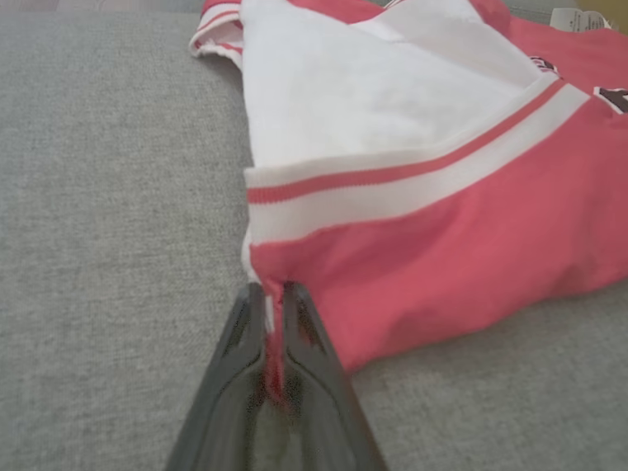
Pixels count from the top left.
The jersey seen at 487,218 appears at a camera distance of 12.2 centimetres.
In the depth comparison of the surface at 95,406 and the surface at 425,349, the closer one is the surface at 95,406.
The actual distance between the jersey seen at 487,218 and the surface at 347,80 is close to 6.2 centimetres.
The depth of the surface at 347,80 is 13.7 centimetres.
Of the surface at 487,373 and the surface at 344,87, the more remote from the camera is the surface at 344,87.
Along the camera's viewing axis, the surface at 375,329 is 9.6 centimetres out.
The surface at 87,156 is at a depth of 12.5 centimetres.
